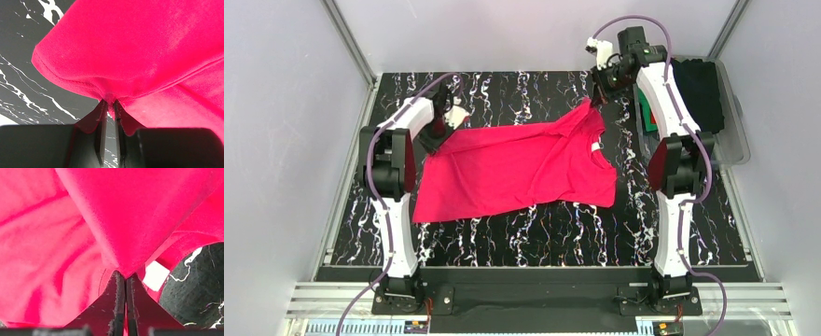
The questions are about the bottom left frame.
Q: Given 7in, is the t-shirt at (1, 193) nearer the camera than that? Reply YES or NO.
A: NO.
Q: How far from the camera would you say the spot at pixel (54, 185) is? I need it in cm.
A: 31.1cm.
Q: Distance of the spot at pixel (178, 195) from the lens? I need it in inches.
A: 7.1in.
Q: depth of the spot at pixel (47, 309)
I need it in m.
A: 0.353m.
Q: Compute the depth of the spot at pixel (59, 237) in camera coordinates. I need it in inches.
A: 12.8in.
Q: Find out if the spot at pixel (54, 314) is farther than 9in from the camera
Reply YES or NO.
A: YES.
